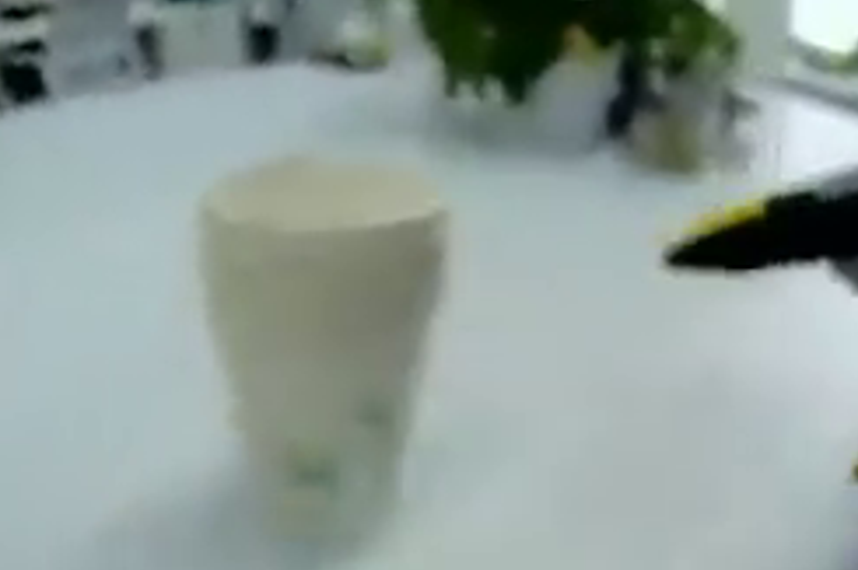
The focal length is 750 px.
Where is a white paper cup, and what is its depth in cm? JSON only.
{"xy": [320, 250], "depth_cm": 18.5}
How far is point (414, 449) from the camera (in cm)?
29.7
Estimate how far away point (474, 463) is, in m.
0.291
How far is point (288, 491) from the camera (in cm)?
23.4
